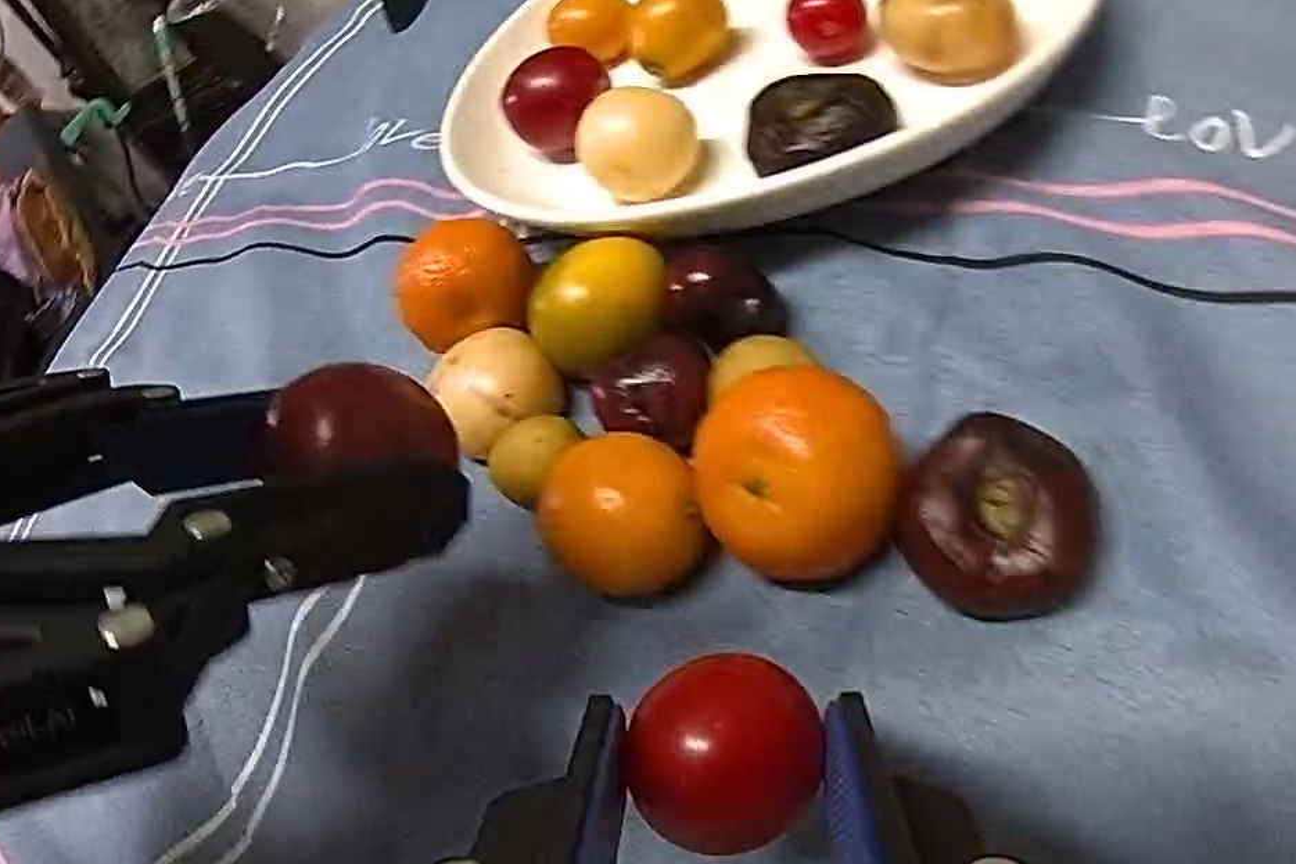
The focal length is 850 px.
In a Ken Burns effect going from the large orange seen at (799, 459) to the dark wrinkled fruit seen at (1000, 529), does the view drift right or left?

right

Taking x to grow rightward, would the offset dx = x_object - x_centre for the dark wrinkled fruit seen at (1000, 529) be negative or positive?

positive

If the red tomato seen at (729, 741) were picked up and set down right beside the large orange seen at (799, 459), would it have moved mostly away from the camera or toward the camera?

away from the camera

